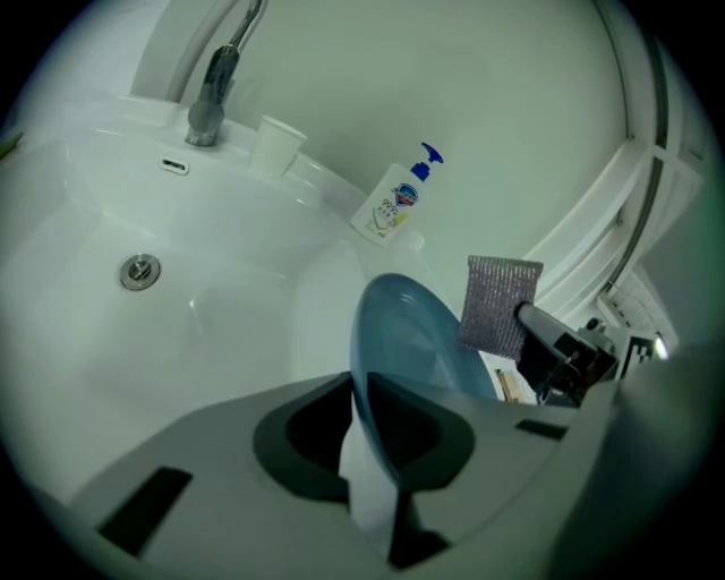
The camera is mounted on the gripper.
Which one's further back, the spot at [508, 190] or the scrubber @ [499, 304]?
spot at [508, 190]
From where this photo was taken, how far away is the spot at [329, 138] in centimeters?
33.1
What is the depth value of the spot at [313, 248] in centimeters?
28.4
